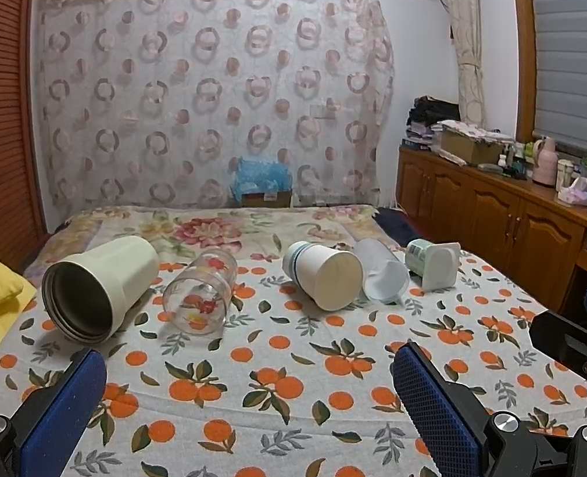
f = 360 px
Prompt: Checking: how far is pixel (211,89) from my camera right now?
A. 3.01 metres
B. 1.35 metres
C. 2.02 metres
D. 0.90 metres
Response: C.

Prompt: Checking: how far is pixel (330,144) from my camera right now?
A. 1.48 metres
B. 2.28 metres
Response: B.

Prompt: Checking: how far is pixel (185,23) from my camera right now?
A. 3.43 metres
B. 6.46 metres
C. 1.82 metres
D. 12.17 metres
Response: C.

